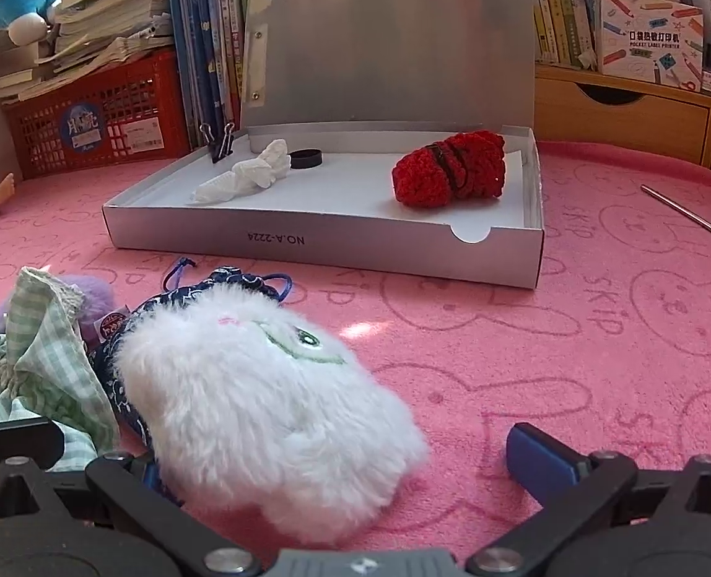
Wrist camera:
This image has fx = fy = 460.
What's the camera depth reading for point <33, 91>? 45.2 cm.
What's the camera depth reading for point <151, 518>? 6.3 cm.
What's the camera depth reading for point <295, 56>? 46.1 cm.
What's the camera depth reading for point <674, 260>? 25.1 cm.
